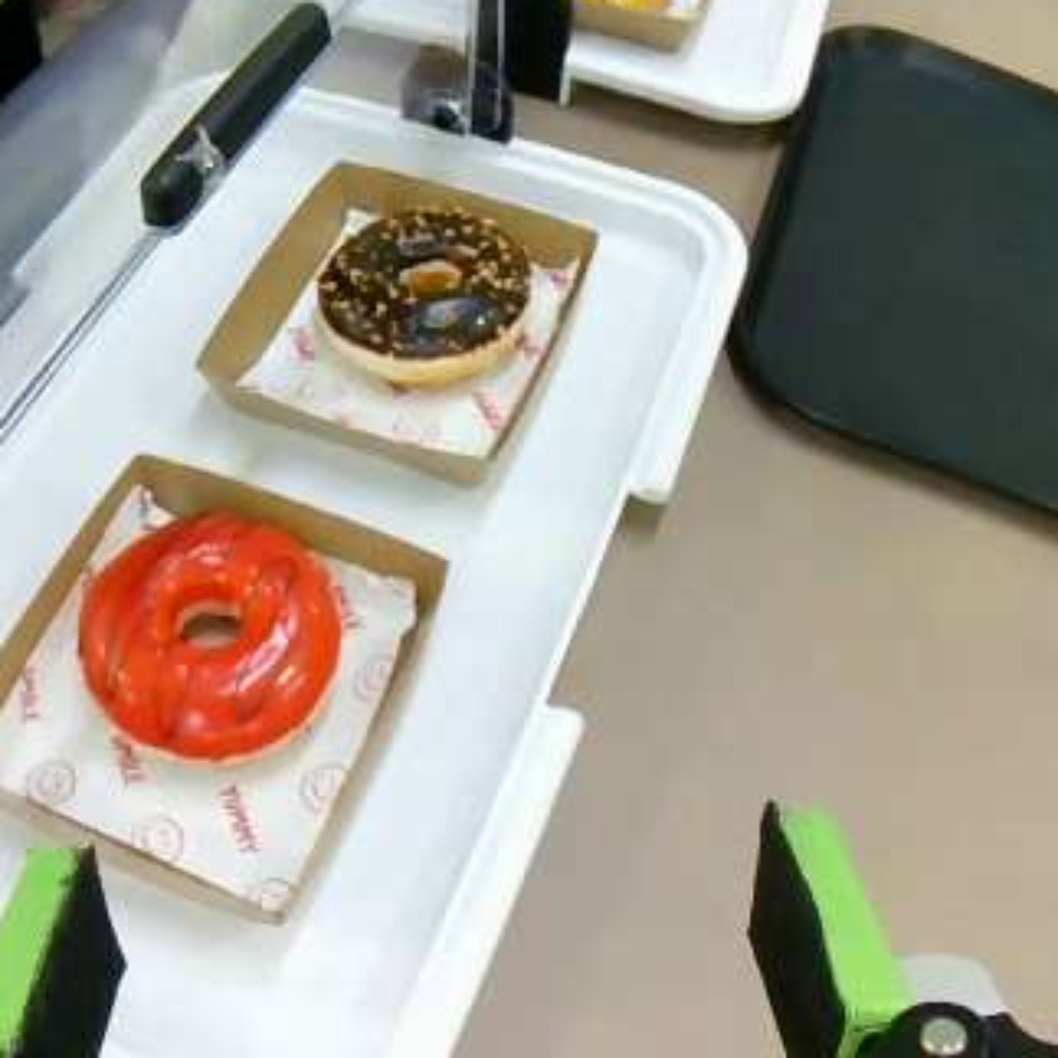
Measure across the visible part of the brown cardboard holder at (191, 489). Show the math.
Real span ~ 13.8 cm
Opposite edges: (38, 593), (372, 760)
Span in the image = sqrt((372 - 38)**2 + (760 - 593)**2) = 373 px
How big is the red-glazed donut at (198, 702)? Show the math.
Real span ~ 9.1 cm
Opposite edges: (80, 637), (339, 637)
Span in the image = 339 - 80 = 259 px
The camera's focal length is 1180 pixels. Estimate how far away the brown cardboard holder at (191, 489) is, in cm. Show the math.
Distance = focal length * real span / span in the image = 1180 * 13.8 / 373 = 43.7 cm
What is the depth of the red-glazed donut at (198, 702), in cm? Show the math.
Distance = focal length * real span / span in the image = 1180 * 9.1 / 259 = 41.5 cm
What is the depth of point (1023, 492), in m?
0.471
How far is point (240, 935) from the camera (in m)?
0.378
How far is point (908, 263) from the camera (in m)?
0.548
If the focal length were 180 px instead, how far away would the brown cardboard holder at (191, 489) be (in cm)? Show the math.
Distance = focal length * real span / span in the image = 180 * 13.8 / 373 = 6.7 cm
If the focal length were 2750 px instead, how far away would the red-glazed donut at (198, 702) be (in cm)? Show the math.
Distance = focal length * real span / span in the image = 2750 * 9.1 / 259 = 96.6 cm
